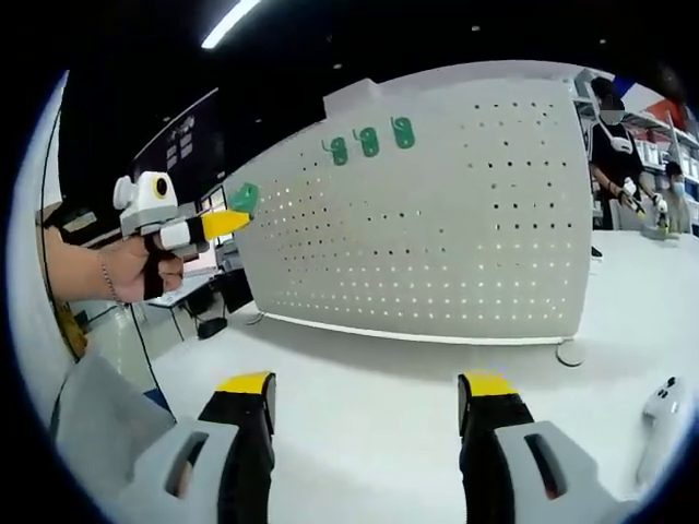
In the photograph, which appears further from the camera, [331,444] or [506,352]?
[506,352]

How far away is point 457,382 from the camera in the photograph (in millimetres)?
259

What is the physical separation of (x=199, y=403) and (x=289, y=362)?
190 millimetres

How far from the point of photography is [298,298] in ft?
1.586

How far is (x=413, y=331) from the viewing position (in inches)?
14.57

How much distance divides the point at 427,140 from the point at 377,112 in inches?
3.26

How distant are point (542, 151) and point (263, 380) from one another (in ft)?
1.120

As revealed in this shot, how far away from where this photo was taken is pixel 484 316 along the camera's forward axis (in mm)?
300

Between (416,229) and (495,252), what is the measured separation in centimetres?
11.2

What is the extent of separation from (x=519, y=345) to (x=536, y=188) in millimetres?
230

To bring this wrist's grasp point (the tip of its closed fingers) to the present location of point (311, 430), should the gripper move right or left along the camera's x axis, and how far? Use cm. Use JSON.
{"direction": "left", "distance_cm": 7.2}

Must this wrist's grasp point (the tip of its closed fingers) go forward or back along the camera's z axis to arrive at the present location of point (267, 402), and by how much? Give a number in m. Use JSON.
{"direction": "back", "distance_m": 0.045}

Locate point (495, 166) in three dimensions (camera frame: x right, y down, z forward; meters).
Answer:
(0.163, -0.124, 0.228)

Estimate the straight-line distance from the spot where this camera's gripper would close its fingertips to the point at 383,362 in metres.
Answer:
0.228

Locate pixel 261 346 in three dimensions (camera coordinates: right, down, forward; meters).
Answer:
(-0.212, 0.166, 0.437)

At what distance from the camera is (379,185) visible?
310 mm

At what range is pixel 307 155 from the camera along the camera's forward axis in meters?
0.348

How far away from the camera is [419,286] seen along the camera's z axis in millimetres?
337

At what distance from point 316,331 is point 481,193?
39.9 centimetres

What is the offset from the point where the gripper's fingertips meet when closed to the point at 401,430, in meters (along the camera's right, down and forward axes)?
(0.033, 0.126, 0.081)

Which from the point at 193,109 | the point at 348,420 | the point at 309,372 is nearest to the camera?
the point at 348,420

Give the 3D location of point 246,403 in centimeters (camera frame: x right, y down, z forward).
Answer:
(-4.7, 5.6, 7.4)

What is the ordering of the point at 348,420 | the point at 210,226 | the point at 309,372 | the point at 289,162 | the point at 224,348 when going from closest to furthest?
1. the point at 210,226
2. the point at 348,420
3. the point at 309,372
4. the point at 289,162
5. the point at 224,348

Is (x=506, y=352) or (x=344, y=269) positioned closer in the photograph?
(x=506, y=352)

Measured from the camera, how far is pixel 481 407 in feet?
0.221

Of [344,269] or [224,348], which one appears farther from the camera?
[224,348]

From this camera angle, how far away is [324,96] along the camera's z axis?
257.1cm
